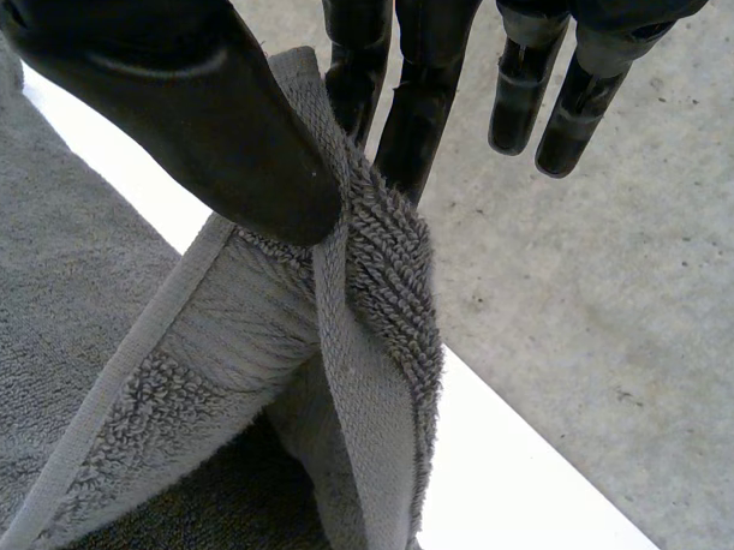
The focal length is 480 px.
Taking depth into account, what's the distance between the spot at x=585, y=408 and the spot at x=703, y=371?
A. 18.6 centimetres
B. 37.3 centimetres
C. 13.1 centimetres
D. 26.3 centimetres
C.
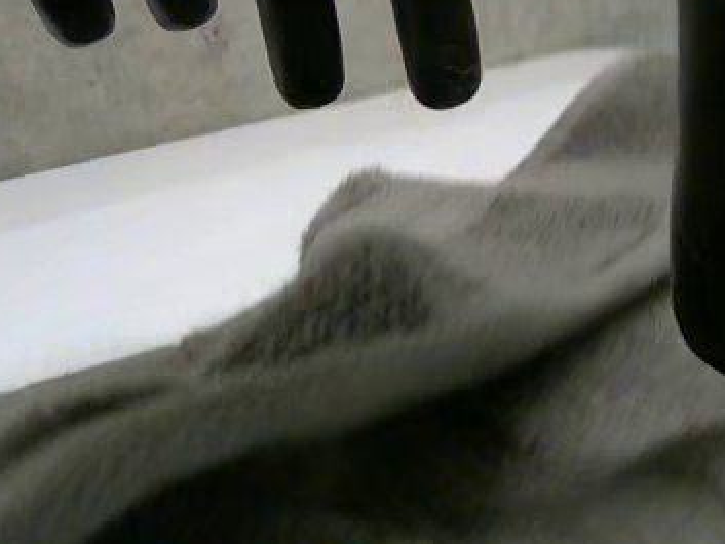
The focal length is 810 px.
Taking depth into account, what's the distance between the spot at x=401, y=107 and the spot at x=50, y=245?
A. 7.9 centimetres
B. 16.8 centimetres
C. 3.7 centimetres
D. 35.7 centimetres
D.
